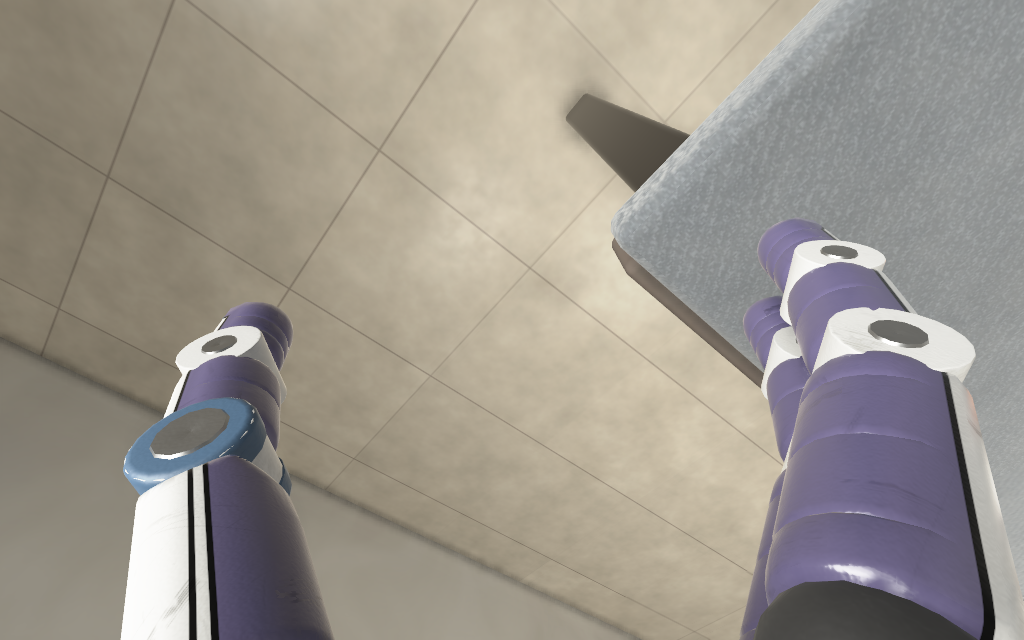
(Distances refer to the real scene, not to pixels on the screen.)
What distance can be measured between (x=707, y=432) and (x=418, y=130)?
123.8 centimetres

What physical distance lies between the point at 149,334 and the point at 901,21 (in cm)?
159.8

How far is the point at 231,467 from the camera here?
71 millimetres

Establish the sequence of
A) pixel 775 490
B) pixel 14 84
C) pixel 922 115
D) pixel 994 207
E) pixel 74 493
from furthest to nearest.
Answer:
pixel 74 493, pixel 14 84, pixel 994 207, pixel 922 115, pixel 775 490

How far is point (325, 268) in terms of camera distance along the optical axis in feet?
3.761

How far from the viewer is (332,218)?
1081 mm

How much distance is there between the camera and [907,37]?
0.894ft

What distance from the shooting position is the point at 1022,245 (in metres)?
0.341

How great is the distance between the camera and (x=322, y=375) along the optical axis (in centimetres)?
131.8

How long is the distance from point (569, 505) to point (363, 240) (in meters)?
1.167

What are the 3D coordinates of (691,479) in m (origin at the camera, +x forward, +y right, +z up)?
(1.556, 0.627, -0.557)

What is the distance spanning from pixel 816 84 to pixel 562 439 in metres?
1.290

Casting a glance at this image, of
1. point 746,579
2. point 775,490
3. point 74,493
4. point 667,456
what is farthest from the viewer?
point 746,579

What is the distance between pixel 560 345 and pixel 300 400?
2.664ft

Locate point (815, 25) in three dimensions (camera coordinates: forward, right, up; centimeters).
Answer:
(28.0, 19.1, 18.5)

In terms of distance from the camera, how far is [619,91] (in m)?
0.946

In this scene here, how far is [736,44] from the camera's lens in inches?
35.63

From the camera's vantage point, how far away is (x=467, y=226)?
1093 mm

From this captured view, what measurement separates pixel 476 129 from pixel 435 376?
0.696 meters

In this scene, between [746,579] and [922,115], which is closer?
[922,115]

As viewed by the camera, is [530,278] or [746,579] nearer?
[530,278]

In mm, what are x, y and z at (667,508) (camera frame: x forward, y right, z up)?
(1634, 571, -692)
